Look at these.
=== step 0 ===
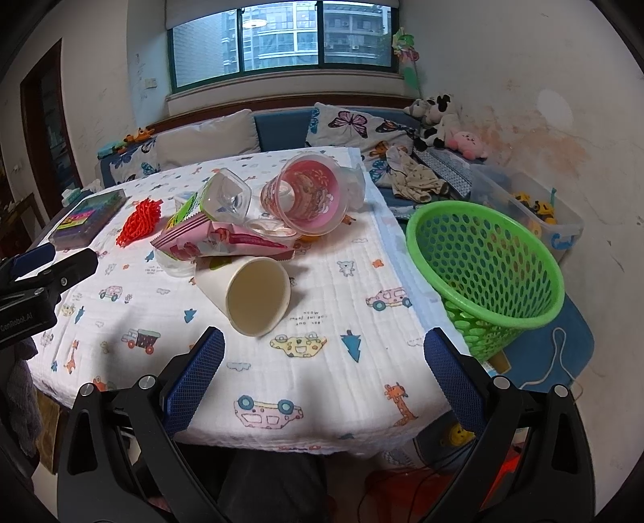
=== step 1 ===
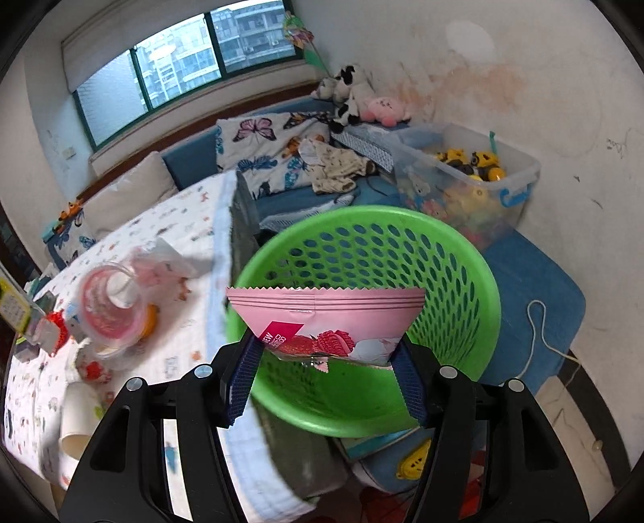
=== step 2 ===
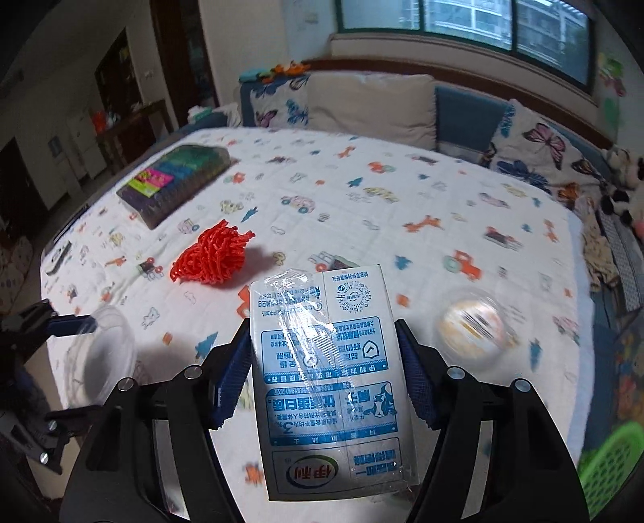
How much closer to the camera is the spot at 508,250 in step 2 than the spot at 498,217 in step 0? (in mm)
131 mm

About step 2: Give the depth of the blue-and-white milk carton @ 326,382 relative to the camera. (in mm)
89 mm

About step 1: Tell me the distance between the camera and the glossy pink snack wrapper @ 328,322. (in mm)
87 mm

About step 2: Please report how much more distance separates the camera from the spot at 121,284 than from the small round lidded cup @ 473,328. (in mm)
90 mm

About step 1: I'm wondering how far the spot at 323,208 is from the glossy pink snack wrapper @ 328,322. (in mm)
831 mm

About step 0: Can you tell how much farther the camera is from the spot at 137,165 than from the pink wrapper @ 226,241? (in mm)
921 mm

